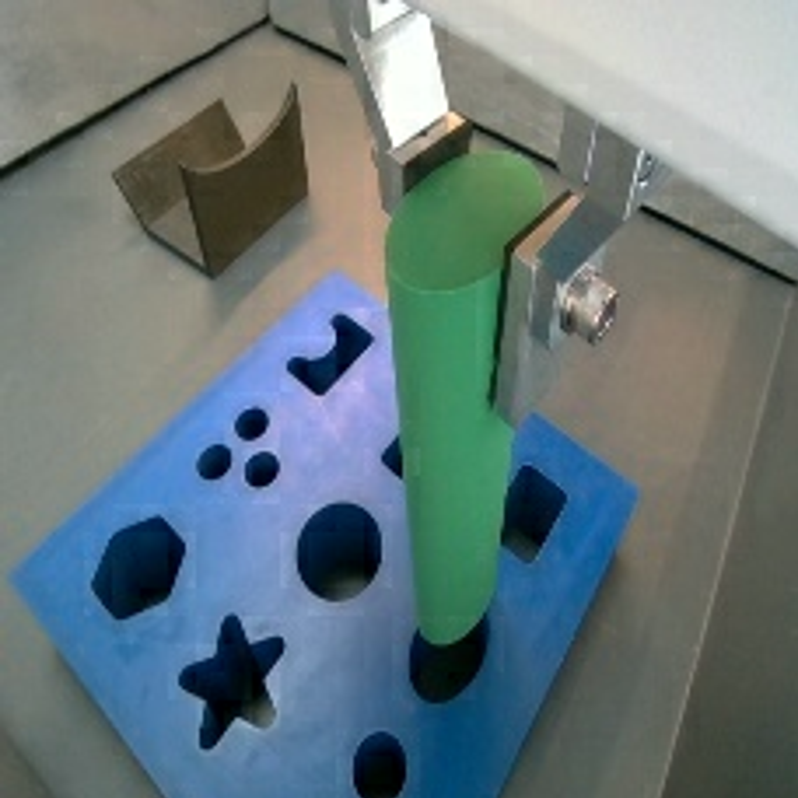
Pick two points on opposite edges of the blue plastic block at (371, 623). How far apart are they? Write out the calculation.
True size ≈ 22.5 cm
Edge pixels: (177, 417), (508, 768)
Size in pixels = √((508 - 177)² + (768 - 417)²) = 482 px
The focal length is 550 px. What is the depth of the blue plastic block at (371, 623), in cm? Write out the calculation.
Distance from the camera = focal length · true size / size in pixels = 550 · 22.5 / 482 = 25.7 cm
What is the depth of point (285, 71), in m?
0.617
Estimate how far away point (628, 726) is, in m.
0.289
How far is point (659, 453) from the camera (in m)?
0.378
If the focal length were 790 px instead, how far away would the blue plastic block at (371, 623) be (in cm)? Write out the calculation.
Distance from the camera = focal length · true size / size in pixels = 790 · 22.5 / 482 = 36.9 cm
